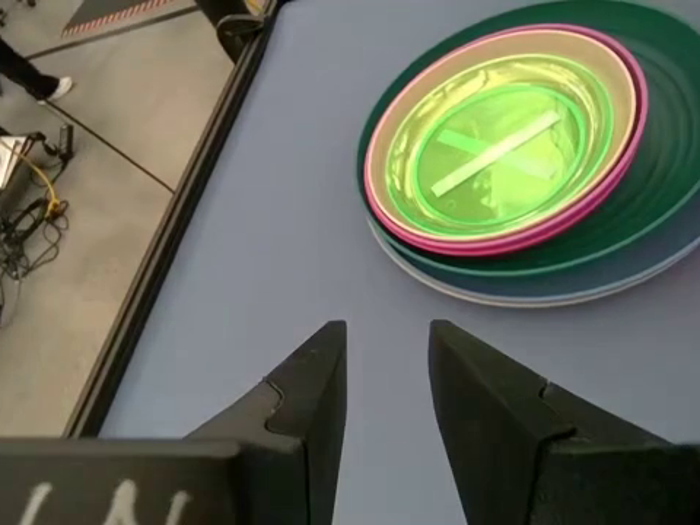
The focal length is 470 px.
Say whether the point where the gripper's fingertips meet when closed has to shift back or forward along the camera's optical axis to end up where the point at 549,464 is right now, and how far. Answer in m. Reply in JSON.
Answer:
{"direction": "back", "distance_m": 0.054}

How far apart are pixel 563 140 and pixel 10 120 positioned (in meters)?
3.823

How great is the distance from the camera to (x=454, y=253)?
1.007ft

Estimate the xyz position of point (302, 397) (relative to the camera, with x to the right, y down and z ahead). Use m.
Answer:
(-0.007, 0.020, 0.069)

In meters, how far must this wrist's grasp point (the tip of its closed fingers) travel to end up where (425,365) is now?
0.219

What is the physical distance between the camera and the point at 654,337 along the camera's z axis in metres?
0.271

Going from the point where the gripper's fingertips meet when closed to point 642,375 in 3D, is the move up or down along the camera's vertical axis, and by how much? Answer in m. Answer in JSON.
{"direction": "down", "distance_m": 0.043}

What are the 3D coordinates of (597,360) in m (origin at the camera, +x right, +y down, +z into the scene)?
(0.145, 0.058, 0.277)

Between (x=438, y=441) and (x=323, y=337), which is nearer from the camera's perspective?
(x=323, y=337)

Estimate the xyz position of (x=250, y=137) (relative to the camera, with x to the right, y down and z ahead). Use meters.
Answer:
(-0.112, -0.140, 0.530)

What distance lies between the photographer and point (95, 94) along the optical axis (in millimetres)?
2934

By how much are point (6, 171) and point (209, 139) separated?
8.499 feet

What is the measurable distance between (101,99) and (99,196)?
2.970 feet

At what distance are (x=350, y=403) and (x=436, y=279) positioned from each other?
4.10 inches

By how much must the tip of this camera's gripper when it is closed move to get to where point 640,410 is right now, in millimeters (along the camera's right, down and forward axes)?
(150, 60, 147)

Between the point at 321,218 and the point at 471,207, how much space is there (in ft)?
0.485

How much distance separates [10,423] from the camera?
69.26 inches

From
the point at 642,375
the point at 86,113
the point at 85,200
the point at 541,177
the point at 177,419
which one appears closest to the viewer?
the point at 642,375

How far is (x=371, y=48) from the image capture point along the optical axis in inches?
20.45

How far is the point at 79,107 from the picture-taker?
2.948 m

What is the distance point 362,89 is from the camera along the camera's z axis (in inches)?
19.28

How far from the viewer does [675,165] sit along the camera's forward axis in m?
0.288

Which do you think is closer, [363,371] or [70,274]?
[363,371]

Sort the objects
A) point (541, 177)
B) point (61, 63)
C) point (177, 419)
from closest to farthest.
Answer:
point (541, 177)
point (177, 419)
point (61, 63)

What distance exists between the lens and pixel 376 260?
0.378m

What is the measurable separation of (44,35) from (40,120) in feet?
4.638

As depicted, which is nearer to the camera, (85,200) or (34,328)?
(34,328)
